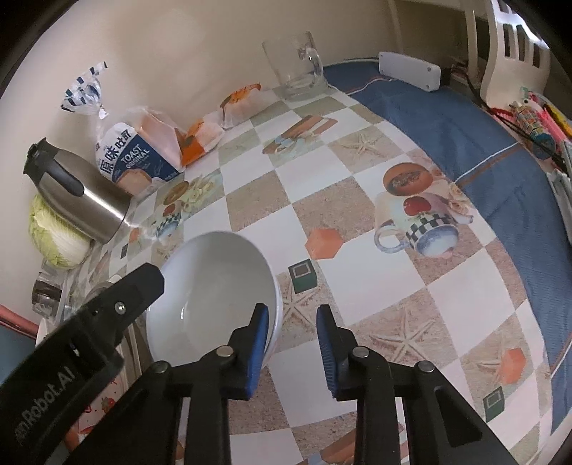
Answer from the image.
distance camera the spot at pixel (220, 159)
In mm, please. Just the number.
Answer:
289
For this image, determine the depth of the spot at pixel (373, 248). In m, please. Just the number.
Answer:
0.163
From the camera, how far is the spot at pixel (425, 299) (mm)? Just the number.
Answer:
133
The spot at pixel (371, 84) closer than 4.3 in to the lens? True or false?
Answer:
false
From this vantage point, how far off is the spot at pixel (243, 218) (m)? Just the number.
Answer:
0.221
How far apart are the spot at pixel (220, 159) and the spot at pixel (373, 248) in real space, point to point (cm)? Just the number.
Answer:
24.7
